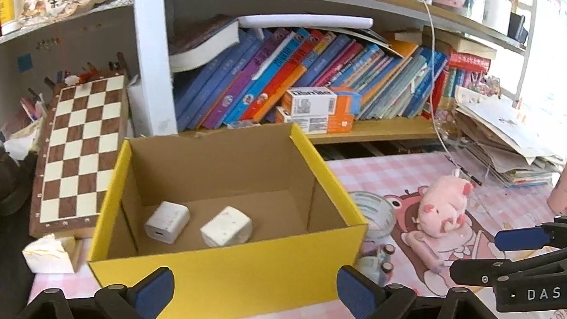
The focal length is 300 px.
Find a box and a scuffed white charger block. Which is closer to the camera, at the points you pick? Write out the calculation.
Box: pixel (267, 171), depth ≈ 44.3 cm
Scuffed white charger block: pixel (171, 218), depth ≈ 37.7 cm
Compare the depths: 37.7 < 44.3
Closer: scuffed white charger block
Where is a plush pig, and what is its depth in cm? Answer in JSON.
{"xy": [443, 203], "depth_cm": 37.0}
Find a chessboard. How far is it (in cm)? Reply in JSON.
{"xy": [85, 126], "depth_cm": 39.6}
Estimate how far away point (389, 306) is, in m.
0.080
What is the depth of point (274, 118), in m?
0.565
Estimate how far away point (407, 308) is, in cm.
7.7
